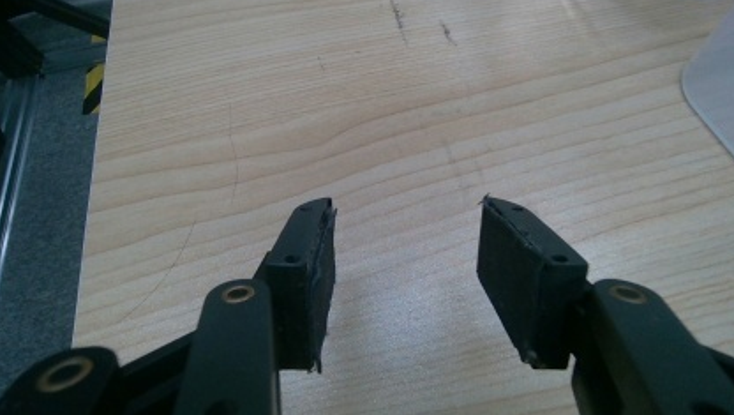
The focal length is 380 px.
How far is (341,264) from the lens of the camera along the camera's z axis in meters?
0.137

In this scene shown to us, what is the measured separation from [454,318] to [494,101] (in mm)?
96

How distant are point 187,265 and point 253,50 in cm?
11.2

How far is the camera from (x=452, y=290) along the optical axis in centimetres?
13.1

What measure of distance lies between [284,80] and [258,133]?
32 millimetres

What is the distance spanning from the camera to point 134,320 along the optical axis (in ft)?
0.435

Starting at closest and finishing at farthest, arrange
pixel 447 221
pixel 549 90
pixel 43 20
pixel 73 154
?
1. pixel 447 221
2. pixel 549 90
3. pixel 73 154
4. pixel 43 20

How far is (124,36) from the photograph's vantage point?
0.659 ft

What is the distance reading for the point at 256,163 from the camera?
0.159 metres

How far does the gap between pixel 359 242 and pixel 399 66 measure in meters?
0.089

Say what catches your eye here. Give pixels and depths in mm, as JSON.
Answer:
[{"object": "wooden table", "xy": [346, 108], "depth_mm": 169}]

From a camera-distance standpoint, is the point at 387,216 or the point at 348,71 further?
the point at 348,71

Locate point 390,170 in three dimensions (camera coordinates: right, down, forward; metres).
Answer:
(0.010, -0.015, 0.154)

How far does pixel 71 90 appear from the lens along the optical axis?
3.723 ft

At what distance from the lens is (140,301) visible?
0.446 ft

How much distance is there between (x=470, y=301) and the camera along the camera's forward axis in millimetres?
129

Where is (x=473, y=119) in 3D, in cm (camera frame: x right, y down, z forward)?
(4.5, -3.8, 16.3)

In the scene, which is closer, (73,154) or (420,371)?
(420,371)
